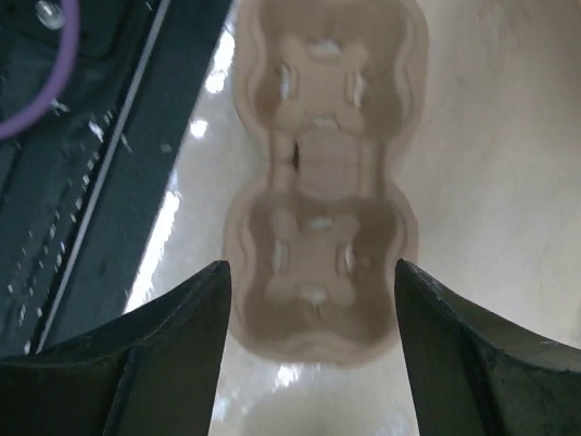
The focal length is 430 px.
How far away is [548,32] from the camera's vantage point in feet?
0.916

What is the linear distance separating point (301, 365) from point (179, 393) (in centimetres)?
18.2

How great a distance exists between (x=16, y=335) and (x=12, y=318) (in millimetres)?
10

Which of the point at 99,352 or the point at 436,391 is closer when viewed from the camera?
the point at 99,352

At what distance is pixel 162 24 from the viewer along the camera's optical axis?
267 millimetres

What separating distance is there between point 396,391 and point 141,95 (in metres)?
0.245

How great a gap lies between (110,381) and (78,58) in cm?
24.3

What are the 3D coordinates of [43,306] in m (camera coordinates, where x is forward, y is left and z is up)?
(0.255, 0.143, -0.051)

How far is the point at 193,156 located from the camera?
0.263 metres

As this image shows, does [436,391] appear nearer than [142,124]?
Yes

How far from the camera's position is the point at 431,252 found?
272 mm

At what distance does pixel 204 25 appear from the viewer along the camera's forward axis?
268 mm

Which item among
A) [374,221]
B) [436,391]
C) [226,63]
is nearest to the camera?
[436,391]

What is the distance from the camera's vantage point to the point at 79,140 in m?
0.255

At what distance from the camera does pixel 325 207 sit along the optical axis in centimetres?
24.0

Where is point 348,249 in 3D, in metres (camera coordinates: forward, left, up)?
(0.267, -0.036, -0.020)

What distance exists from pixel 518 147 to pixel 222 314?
0.779 feet

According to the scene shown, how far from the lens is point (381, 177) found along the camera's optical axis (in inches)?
9.02

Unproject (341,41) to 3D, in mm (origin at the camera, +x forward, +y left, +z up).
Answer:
(260, -31, 108)

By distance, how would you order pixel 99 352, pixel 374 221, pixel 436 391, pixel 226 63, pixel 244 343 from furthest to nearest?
pixel 226 63
pixel 374 221
pixel 244 343
pixel 436 391
pixel 99 352

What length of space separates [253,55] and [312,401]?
0.206 m

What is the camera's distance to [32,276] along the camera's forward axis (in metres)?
0.253
